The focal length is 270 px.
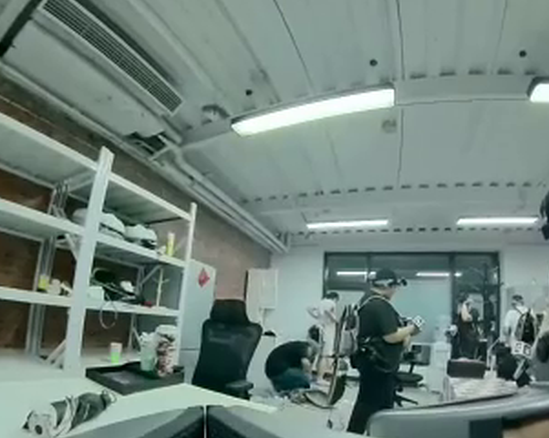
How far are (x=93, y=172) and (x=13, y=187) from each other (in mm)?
682

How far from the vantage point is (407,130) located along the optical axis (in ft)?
9.072

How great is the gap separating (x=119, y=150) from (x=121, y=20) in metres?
1.227

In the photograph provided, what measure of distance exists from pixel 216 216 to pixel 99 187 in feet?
8.638

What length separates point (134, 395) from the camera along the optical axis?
62.7 cm

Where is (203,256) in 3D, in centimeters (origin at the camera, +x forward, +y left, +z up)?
(363.5, 95.7, -49.9)

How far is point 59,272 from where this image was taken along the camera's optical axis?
5.360 feet

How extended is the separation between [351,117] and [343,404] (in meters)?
3.215

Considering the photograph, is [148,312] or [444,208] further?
[444,208]

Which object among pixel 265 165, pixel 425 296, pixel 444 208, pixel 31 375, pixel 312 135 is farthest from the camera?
pixel 425 296

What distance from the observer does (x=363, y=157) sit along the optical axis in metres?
3.276

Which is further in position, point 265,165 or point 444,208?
point 444,208

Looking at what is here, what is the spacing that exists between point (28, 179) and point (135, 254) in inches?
39.31

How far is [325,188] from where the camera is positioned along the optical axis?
404.0 cm

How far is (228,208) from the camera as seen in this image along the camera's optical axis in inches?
150.99

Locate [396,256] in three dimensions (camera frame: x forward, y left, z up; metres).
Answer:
(5.461, -2.428, -0.672)

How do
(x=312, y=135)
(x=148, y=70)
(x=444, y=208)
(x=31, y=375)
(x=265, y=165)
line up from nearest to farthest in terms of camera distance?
1. (x=31, y=375)
2. (x=148, y=70)
3. (x=312, y=135)
4. (x=265, y=165)
5. (x=444, y=208)

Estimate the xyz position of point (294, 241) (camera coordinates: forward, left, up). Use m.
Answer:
(5.812, -0.422, -0.464)

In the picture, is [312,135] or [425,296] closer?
[312,135]

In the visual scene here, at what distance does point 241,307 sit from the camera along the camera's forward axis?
193.9 centimetres

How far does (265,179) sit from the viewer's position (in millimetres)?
3848

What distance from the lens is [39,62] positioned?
4.497 feet

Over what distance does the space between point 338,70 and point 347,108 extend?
0.429m
